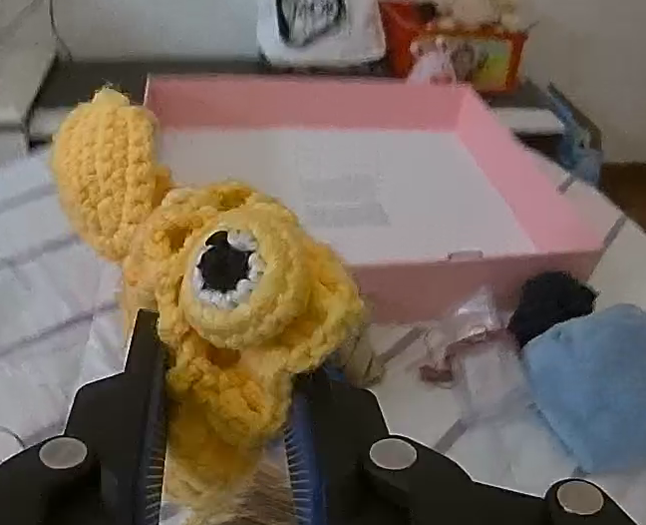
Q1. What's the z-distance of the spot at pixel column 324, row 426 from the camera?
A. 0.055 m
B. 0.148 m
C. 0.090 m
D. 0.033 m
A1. C

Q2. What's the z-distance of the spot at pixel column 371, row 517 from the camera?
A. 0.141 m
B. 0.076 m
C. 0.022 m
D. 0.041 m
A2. B

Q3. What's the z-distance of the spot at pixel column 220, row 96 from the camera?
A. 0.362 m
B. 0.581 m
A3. B

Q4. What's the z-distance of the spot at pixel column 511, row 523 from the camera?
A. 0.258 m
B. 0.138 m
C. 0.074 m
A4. C

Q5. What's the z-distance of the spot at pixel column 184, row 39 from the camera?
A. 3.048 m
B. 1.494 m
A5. B

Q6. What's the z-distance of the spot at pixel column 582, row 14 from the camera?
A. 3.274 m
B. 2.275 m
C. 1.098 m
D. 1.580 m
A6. D

